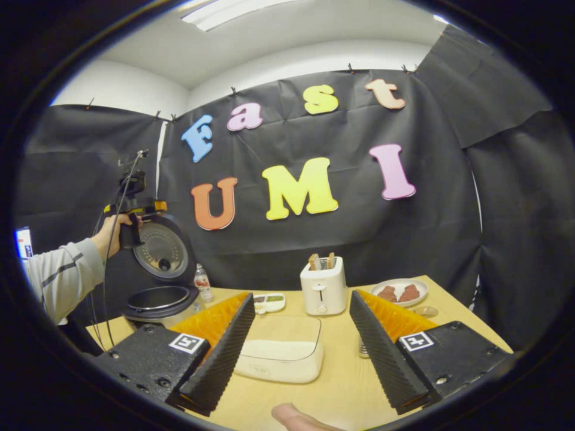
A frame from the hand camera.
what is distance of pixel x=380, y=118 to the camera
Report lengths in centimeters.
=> 80.8 centimeters.
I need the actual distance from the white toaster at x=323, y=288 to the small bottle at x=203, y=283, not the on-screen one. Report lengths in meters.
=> 0.503 meters.
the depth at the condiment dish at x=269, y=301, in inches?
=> 25.6 inches.
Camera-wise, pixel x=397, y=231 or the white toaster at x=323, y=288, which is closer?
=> The white toaster at x=323, y=288.
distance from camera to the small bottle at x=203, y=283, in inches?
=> 27.7 inches.
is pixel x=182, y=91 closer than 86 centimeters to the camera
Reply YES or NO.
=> NO.
